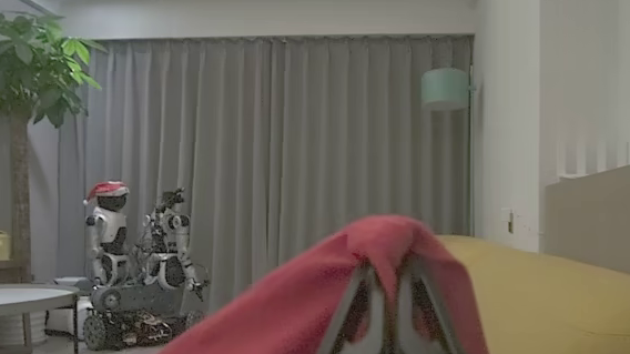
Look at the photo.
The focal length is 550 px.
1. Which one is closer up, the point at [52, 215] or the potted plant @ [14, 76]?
the potted plant @ [14, 76]
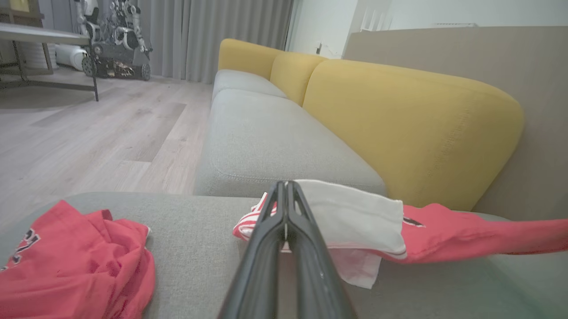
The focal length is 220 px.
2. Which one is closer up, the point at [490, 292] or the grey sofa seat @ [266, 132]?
the point at [490, 292]
